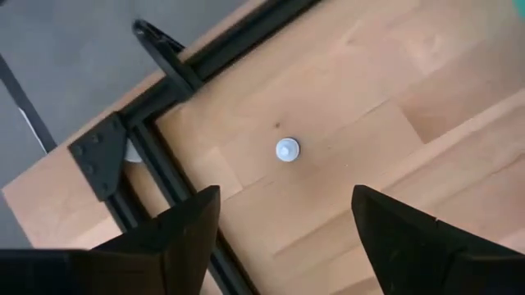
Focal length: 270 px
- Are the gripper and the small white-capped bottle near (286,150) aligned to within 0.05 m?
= yes
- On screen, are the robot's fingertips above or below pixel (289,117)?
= below
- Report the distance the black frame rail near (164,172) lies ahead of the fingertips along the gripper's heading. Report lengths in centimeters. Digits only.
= 11.9
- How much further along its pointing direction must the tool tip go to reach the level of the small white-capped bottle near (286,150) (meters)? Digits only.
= 0.110
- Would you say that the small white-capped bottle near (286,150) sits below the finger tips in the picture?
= no
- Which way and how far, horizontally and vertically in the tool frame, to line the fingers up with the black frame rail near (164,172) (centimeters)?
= left 10.0 and down 4.4
